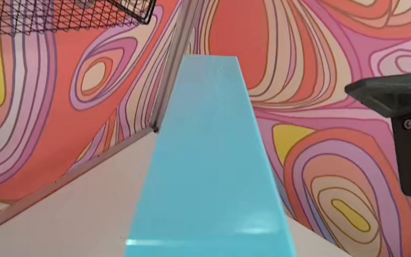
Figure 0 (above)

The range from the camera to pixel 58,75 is 23.2 in.
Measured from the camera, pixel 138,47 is 29.4 in away.
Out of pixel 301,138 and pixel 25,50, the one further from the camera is pixel 301,138.
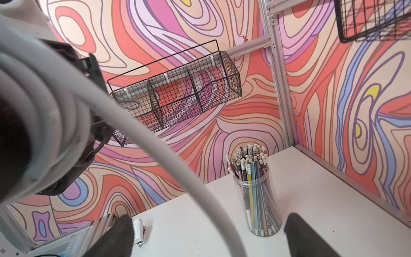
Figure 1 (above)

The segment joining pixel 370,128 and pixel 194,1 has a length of 22.2 in.
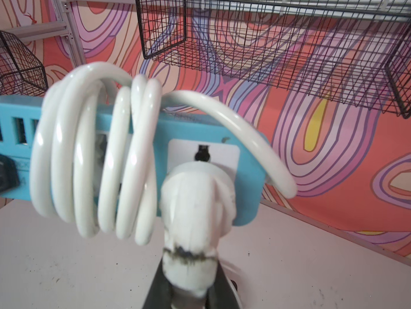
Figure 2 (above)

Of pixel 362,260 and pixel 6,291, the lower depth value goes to pixel 6,291.
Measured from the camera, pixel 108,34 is 21.8 in away.
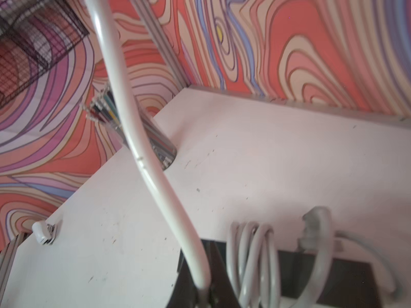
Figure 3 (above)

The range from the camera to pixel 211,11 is 15.0 in.
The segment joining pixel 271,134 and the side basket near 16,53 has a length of 24.3 in.
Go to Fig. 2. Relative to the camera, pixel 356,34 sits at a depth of 14.0 in.
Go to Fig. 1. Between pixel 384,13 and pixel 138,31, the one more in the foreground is pixel 384,13.
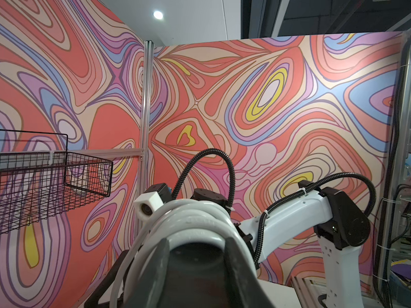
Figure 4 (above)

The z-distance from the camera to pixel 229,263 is 3.0 in.
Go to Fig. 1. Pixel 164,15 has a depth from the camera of 22.3 in.
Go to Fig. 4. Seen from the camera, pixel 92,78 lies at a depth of 22.1 in.
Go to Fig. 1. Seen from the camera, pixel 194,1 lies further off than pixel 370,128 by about 5.4 in.
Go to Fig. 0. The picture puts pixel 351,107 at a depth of 29.1 in.
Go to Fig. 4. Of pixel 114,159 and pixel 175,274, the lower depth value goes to pixel 175,274.
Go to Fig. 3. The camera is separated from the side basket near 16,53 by 15.9 in.
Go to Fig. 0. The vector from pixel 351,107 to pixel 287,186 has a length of 9.4 in.
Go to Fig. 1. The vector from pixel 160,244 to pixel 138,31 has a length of 22.3 in.
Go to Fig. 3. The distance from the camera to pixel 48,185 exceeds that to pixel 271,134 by 8.5 in.
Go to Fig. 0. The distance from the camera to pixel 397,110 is 9.2 in.
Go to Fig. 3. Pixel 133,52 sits 21.8 in from the camera.
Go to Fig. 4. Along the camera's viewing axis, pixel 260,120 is 29.6 in out.
